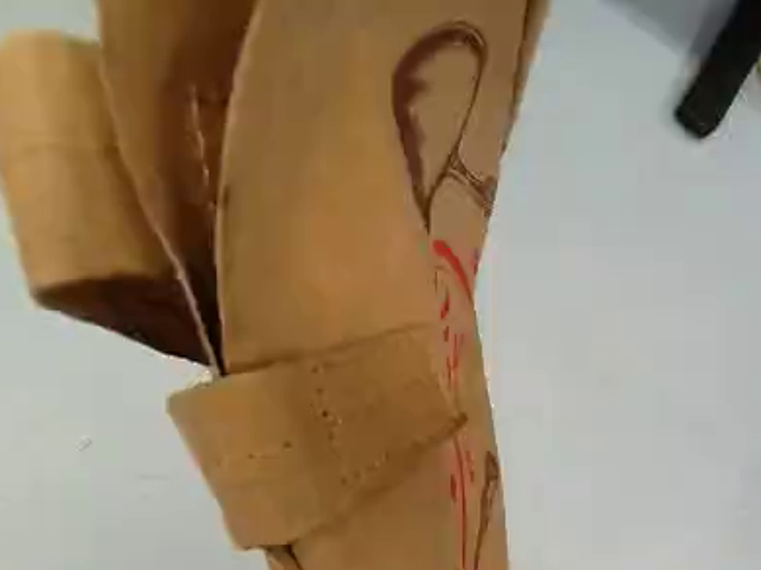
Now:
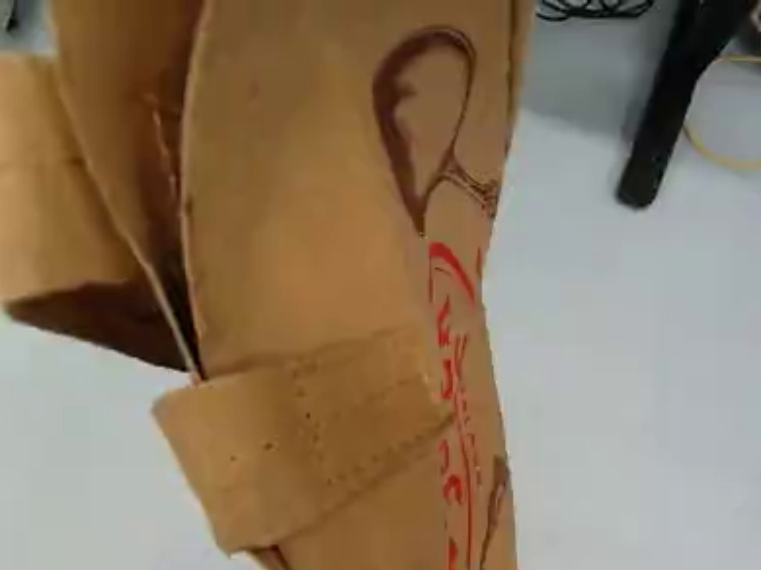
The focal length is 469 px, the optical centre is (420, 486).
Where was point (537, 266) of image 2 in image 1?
[571, 173]
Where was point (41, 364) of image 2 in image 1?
out of view
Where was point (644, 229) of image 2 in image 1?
[696, 167]
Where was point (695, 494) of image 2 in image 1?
[684, 480]
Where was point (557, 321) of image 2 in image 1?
[579, 245]
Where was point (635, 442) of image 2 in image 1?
[635, 408]
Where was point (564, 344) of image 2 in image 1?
[583, 276]
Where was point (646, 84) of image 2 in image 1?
out of view
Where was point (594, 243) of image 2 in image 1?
[638, 163]
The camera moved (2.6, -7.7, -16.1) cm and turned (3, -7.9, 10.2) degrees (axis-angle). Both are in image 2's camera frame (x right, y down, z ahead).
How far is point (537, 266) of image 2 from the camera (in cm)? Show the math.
In image 1: (571, 173)
Lens distortion: small
Without the rotation = (571, 173) rotated by (-3, 7.9, -10.2) degrees = (581, 166)
Parallax in y = 166 − 266 = -100 px
Pixels from centre = 166 − 486 = -320 px
Depth = (focal length × move down − pixels from centre × move ahead) / parallax = (469 × (-7.7) − (-320) × (-16.1)) / (-100) = (-3611.3 − 5152) / (-100) = -8763.3 / (-100) = 87.6 cm
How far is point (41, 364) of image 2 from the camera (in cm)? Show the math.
In image 1: out of view, so can't triangulate
Depth ≈ 86.8 cm
